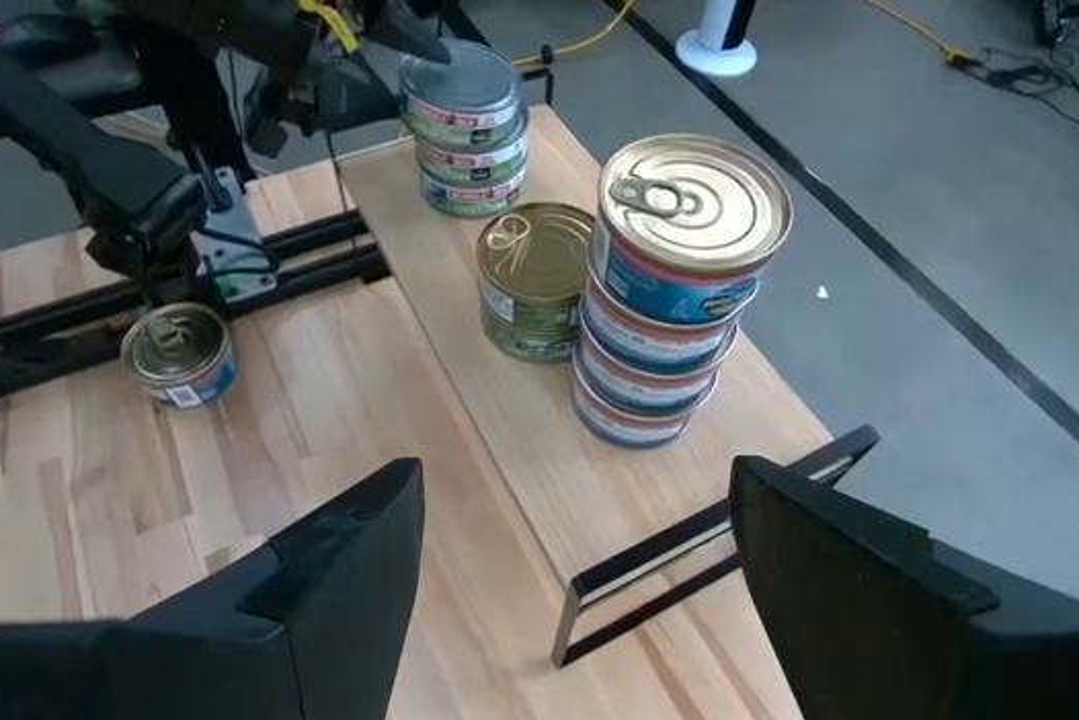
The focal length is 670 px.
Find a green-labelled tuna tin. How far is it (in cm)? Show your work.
Location: (462, 93)
Edges: (401, 94), (520, 94)
Size in the image = 520 - 401 = 119 px
Real size ≈ 8.2 cm
Distance = focal length · real size / size in the image = 670 · 8.2 / 119 = 46.2 cm
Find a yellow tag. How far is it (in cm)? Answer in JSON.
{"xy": [343, 33], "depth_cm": 39.9}
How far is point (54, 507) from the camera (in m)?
0.523
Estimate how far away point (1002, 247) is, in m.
2.010
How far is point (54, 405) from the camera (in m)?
0.576
